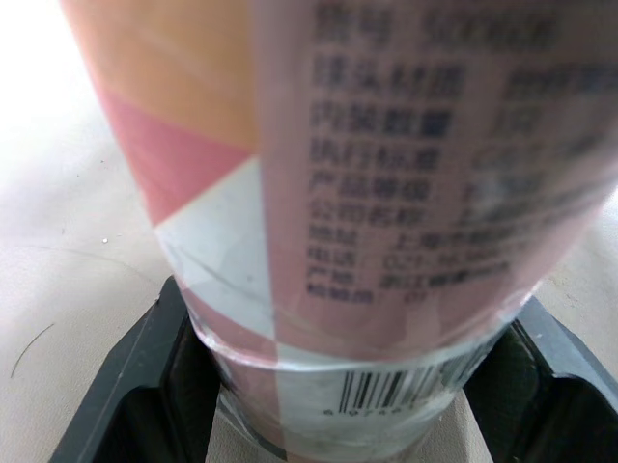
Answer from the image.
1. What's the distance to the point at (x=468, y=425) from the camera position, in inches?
3
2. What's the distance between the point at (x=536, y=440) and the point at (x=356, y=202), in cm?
5
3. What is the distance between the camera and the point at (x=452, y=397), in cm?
7
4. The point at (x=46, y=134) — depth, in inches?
6
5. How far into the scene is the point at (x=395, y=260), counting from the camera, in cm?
5
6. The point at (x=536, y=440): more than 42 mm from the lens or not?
yes
